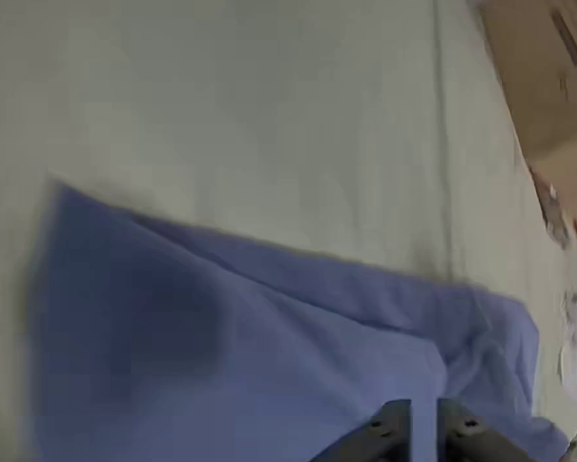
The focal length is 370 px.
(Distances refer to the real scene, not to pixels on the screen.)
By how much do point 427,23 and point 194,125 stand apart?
1.598 feet

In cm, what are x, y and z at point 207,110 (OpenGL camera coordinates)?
(-5.1, 6.8, -21.3)

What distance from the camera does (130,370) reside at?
0.475 ft

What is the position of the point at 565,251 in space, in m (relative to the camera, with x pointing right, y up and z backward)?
(0.660, -0.046, -0.716)

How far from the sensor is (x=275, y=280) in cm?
20.6

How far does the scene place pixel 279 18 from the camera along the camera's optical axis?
0.911 ft

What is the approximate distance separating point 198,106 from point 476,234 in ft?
1.087

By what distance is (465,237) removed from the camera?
1.204 feet

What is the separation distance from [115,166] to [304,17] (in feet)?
0.723

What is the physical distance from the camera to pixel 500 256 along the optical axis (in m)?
0.422

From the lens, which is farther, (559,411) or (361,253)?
(559,411)

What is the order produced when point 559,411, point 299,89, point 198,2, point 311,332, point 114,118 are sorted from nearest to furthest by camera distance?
point 114,118 < point 311,332 < point 198,2 < point 299,89 < point 559,411

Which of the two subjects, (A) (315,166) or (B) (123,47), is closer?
(B) (123,47)

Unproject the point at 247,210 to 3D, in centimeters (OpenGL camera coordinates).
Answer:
(-2.3, 1.2, -21.1)

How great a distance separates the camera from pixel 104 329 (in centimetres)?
14.4

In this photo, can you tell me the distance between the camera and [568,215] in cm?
90.2

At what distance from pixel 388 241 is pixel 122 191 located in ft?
0.636

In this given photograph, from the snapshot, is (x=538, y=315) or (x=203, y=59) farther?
(x=538, y=315)

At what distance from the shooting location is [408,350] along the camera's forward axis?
23.5 cm

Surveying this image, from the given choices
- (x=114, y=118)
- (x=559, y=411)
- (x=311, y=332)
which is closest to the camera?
(x=114, y=118)

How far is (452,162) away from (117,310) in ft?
1.254

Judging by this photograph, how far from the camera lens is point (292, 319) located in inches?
7.82

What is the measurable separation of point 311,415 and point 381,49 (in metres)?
0.364
